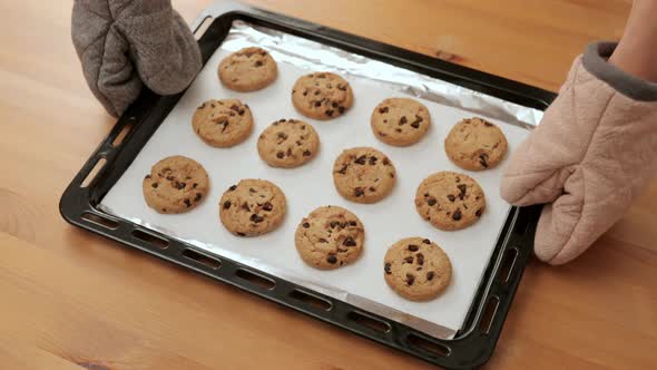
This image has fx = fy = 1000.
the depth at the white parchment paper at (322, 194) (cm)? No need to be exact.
108 cm
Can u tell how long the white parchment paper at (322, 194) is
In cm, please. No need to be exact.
38 cm
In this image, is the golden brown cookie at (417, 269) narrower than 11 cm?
yes
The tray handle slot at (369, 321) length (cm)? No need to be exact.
4 cm
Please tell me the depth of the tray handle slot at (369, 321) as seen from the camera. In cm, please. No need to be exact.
99 cm
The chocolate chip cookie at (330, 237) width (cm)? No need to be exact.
7 cm
